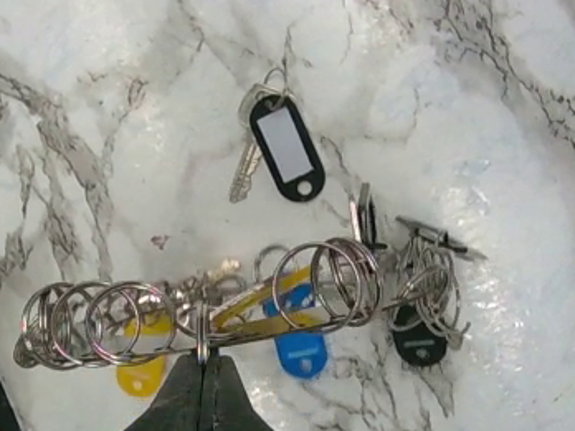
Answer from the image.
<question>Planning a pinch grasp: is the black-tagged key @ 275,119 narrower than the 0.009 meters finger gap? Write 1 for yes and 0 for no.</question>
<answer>0</answer>
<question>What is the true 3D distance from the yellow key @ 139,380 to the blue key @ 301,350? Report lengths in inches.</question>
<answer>3.2</answer>
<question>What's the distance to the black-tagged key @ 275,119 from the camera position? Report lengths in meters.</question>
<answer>0.282</answer>
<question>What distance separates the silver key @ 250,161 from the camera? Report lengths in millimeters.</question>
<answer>290</answer>
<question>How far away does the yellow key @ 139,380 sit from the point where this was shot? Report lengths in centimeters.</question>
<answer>31.7</answer>
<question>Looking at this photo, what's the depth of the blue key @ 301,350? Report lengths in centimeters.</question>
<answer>29.5</answer>
